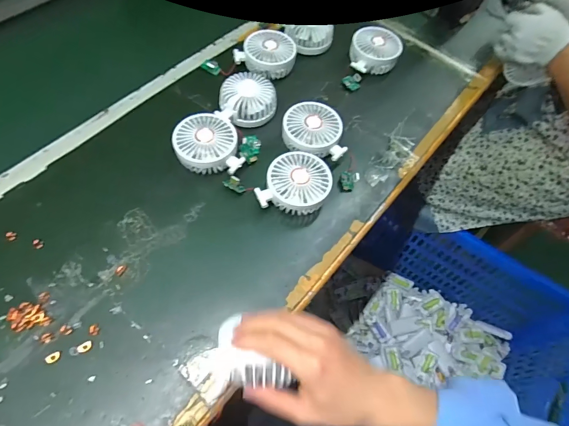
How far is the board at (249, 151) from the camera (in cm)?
55.5
